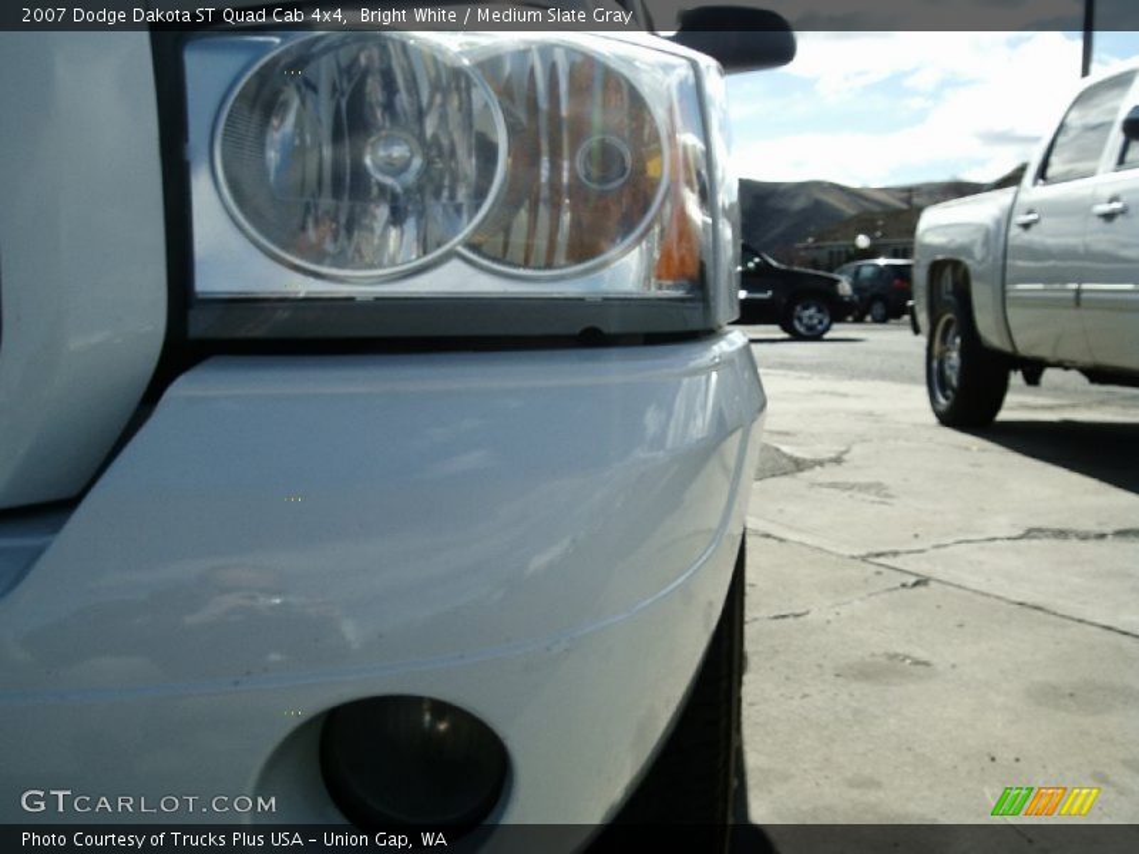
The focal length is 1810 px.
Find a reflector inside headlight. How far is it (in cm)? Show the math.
Pixel: (360, 154)
Edge pixels: (218, 168), (500, 140)
Size in the image = sqrt((500 - 218)^2 + (168 - 140)^2) = 283 px
Physical size: about 17.5 cm
Depth = focal length * physical size / size in the image = 1810 * 17.5 / 283 = 111.9 cm
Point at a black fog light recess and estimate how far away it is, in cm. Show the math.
Pixel: (412, 763)
Edge pixels: (321, 750), (506, 776)
Size in the image = sqrt((506 - 321)^2 + (776 - 750)^2) = 187 px
Physical size: about 11.6 cm
Depth = focal length * physical size / size in the image = 1810 * 11.6 / 187 = 112.3 cm
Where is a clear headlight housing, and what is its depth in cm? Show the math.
Pixel: (454, 181)
Edge pixels: (194, 172), (732, 194)
Size in the image = sqrt((732 - 194)^2 + (194 - 172)^2) = 538 px
Physical size: about 33.7 cm
Depth = focal length * physical size / size in the image = 1810 * 33.7 / 538 = 113.4 cm
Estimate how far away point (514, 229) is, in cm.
115.0
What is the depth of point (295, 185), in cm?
111.6
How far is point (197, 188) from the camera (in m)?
1.103
